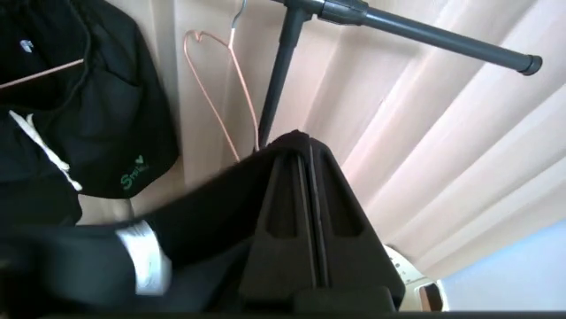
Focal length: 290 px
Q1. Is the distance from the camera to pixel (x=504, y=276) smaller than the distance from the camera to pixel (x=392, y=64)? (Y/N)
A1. N

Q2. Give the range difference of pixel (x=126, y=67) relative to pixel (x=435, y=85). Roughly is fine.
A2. -122 mm

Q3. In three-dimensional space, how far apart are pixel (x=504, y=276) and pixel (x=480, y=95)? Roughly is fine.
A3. 841 mm

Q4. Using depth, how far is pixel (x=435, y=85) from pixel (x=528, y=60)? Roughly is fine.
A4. 272 mm

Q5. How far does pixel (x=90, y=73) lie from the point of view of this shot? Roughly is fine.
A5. 452 mm

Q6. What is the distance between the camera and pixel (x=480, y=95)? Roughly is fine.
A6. 605 mm

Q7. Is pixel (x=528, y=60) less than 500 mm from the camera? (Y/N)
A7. Y

